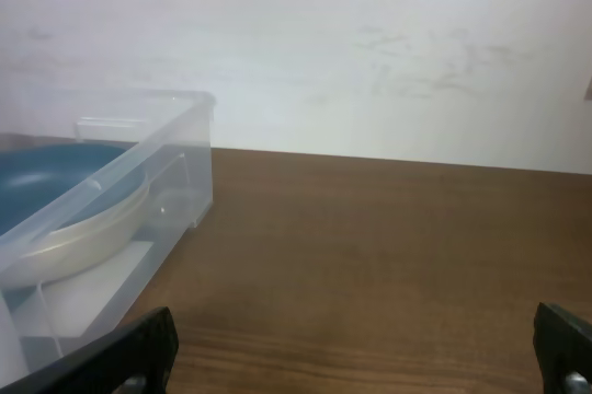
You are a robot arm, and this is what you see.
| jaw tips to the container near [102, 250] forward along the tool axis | 0.196 m. |
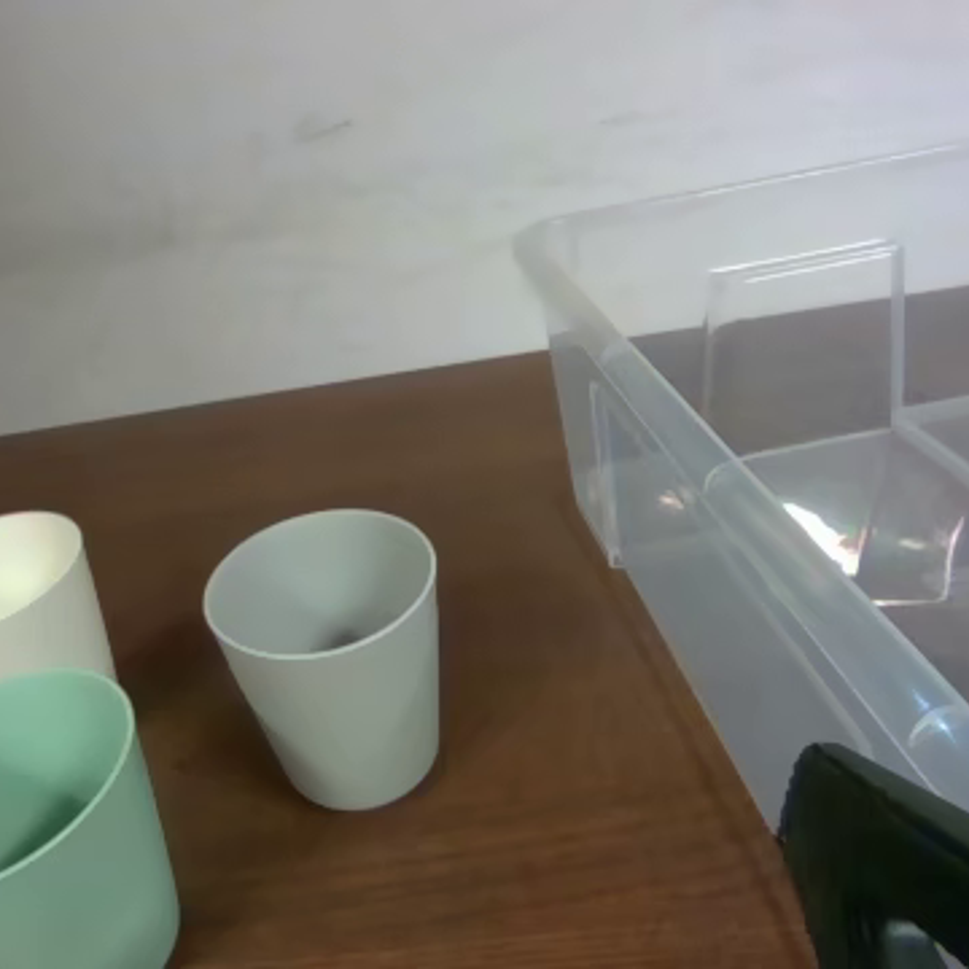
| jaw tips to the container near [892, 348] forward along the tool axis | 0.345 m. |
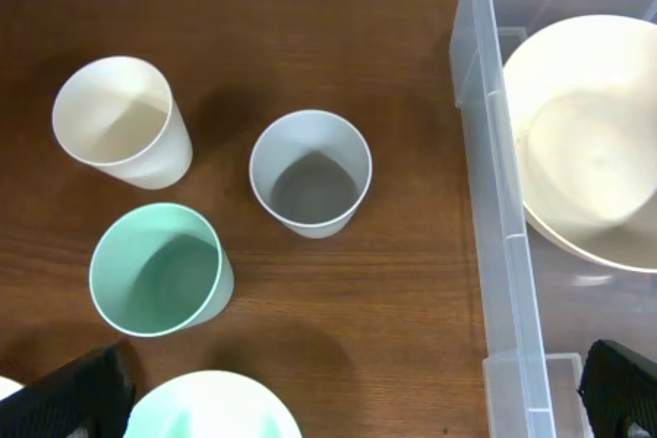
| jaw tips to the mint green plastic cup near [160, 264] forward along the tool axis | 0.218 m. |
